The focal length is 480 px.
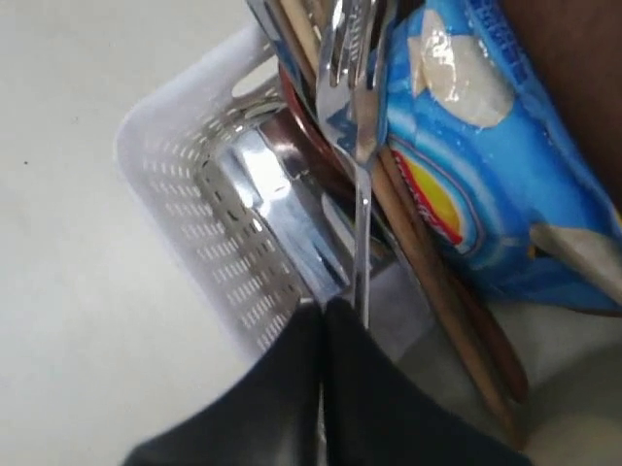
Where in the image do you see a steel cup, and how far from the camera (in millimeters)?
(276, 208), 191 millimeters

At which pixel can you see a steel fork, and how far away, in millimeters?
(357, 116), 156 millimeters

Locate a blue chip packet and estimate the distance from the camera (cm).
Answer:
[486,175], 14.7 cm

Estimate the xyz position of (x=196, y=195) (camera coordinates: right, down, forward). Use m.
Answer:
(-0.048, -0.008, 0.202)

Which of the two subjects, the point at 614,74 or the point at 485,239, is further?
the point at 485,239

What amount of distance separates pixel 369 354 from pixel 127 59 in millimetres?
225

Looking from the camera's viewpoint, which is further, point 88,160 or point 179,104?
point 88,160

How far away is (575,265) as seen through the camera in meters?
0.142

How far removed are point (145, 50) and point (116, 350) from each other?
0.160 metres

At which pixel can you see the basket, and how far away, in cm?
(185, 194), 19.2 cm

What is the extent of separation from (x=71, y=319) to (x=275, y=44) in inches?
7.49

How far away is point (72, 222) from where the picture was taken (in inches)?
10.18

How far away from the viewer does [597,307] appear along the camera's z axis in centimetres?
15.9

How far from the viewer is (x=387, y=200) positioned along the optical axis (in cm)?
17.2

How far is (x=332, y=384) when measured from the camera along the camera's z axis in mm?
83

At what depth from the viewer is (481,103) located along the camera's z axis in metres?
0.139

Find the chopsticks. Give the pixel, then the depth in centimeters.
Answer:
[427, 282], 18.2 centimeters

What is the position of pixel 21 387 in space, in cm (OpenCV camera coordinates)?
(-15.4, 9.3, 25.9)

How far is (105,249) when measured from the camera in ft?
0.844

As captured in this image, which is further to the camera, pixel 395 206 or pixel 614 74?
pixel 395 206

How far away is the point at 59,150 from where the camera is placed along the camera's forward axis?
10.18 inches

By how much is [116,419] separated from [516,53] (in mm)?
254
